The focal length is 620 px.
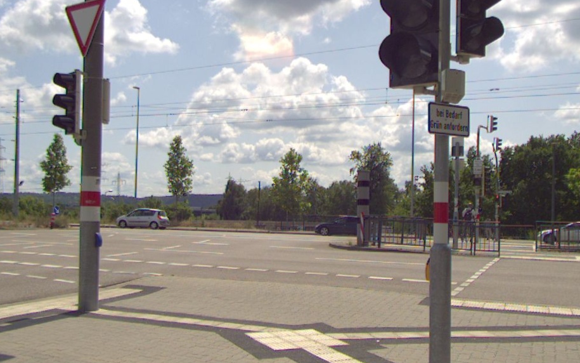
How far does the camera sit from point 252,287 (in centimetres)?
1005

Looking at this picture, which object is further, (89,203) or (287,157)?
(287,157)

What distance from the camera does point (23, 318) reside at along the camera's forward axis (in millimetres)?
7602

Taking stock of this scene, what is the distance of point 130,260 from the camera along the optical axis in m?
14.3

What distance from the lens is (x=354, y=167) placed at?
21.3m

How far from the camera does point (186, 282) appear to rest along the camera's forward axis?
10.7 meters

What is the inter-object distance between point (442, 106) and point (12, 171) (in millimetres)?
61532

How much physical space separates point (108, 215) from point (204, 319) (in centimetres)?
5264

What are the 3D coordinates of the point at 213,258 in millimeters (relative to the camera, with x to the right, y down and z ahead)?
(-1886, 1833, 15250)

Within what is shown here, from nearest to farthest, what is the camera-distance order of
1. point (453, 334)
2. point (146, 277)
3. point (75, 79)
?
point (453, 334), point (75, 79), point (146, 277)

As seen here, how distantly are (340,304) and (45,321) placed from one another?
3962mm

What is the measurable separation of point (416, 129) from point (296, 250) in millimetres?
13268

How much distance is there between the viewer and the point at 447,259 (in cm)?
1586

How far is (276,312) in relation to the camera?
27.4 ft

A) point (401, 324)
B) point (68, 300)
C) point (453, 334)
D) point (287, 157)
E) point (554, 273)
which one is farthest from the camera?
point (287, 157)

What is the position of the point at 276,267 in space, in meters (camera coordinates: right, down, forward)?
(-0.30, 1.80, 13.48)

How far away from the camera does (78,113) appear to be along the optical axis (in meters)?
8.49

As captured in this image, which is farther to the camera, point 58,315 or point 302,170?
point 302,170

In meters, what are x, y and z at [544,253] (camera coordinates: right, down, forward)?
(7.28, 2.00, 18.28)

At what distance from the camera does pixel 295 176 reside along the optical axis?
5481 centimetres

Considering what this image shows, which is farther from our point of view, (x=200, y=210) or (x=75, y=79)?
(x=200, y=210)

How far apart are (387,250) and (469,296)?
25.9 feet

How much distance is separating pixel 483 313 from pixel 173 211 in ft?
165
